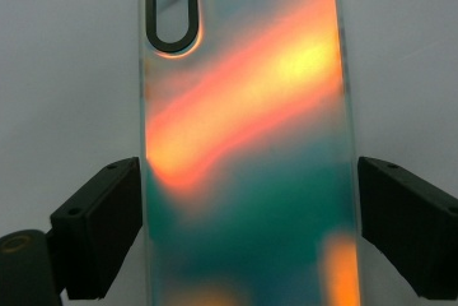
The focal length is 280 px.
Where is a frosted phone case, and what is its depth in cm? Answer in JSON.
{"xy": [249, 194], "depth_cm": 8.8}
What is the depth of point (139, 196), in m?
0.090
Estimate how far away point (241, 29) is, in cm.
10.6
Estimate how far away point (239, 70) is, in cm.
9.0
